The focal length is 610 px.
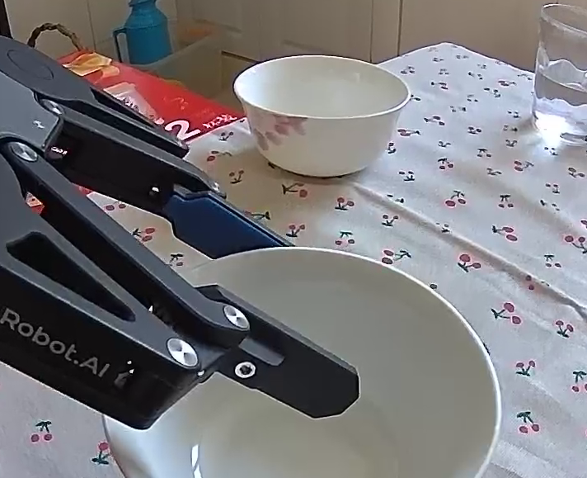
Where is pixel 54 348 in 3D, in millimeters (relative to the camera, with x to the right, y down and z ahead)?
(-41, 18, 98)

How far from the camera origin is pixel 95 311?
10.0cm

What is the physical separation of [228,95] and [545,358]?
1.691m

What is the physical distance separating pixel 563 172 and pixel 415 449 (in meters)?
0.331

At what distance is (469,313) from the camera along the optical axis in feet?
0.985

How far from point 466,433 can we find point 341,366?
3.6cm

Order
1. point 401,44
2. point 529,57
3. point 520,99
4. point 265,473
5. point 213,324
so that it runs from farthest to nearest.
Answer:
point 401,44 > point 529,57 > point 520,99 > point 265,473 > point 213,324

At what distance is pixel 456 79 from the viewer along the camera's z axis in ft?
1.769

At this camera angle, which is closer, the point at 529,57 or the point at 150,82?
the point at 150,82

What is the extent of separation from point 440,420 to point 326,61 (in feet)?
1.091

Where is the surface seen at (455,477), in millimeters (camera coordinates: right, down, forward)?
(37, 54, 130)

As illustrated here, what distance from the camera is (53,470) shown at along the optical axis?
0.747 ft

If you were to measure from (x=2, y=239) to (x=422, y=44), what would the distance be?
1.409 metres

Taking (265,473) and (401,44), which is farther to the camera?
(401,44)

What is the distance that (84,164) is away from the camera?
0.182 meters

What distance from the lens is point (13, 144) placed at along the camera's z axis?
13.1cm

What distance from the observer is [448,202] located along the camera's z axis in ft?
1.243

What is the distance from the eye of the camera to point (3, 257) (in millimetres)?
92

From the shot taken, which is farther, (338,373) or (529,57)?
(529,57)

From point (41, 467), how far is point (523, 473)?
201 millimetres

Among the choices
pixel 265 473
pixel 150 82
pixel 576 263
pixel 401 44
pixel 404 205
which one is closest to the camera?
pixel 265 473

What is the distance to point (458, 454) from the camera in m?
0.137

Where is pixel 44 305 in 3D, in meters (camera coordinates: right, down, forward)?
(-0.041, 0.010, 0.095)
